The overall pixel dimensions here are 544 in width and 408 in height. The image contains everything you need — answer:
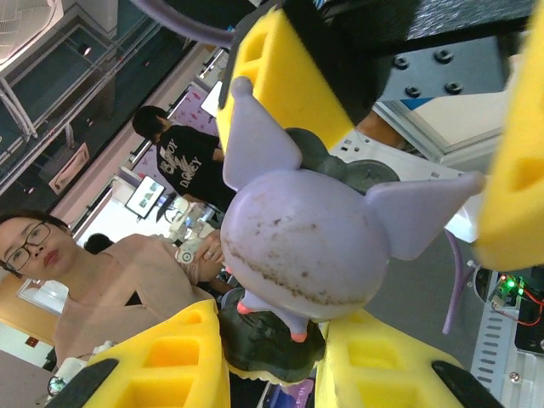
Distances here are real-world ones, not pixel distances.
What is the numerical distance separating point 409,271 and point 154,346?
616 millimetres

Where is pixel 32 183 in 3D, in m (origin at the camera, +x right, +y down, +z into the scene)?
(-2.921, -0.256, 4.066)

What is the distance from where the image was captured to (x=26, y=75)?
11.590 ft

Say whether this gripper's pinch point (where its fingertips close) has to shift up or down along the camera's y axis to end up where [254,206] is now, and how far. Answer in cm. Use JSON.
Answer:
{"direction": "up", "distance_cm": 3.3}

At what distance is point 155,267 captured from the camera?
95.4 cm

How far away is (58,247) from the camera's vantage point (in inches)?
33.27

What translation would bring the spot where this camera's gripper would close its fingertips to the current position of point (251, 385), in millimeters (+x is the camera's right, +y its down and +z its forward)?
(-46, 387, 676)

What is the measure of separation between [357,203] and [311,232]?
0.012m

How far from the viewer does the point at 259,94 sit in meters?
0.109

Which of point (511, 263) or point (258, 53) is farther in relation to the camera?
point (258, 53)

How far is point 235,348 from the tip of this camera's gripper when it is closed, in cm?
1.8

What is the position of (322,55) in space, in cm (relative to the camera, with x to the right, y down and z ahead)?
(2.0, -5.6, 12.5)

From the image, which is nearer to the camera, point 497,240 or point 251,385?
point 497,240

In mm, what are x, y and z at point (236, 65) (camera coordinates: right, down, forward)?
(-13, -52, 125)

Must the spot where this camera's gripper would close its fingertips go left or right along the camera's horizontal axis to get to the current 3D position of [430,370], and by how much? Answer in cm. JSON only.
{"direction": "right", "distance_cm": 2.8}

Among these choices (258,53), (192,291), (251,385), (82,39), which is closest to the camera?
(258,53)

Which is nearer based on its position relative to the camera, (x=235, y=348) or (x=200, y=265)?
(x=235, y=348)

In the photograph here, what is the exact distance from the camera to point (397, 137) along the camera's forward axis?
75.1 cm

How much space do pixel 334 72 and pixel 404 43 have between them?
28mm

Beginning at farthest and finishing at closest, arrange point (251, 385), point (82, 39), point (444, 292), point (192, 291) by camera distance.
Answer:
point (82, 39) > point (192, 291) > point (251, 385) > point (444, 292)

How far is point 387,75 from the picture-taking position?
142 millimetres

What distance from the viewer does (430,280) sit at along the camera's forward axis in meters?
0.559

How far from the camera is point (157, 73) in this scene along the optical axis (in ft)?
15.645

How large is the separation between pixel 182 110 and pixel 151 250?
8.982ft

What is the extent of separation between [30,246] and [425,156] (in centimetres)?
95.1

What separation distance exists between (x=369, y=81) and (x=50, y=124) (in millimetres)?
4451

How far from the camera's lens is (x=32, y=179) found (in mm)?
4062
